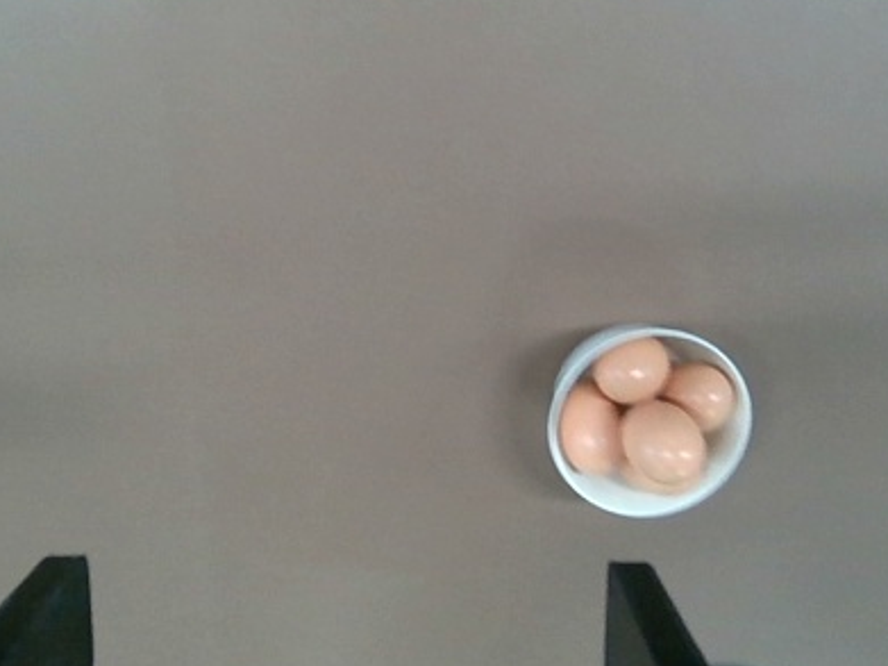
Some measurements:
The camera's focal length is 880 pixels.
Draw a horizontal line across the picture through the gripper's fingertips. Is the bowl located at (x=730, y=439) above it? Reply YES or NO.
YES.
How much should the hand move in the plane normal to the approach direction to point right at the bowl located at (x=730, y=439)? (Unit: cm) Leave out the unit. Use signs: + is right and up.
(20.5, -9.1)
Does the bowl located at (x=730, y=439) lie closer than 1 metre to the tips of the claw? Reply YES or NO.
YES.
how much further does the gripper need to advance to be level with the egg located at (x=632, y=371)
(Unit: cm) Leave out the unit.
34.1
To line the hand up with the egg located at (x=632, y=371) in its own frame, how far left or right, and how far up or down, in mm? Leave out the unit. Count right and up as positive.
(140, -45)
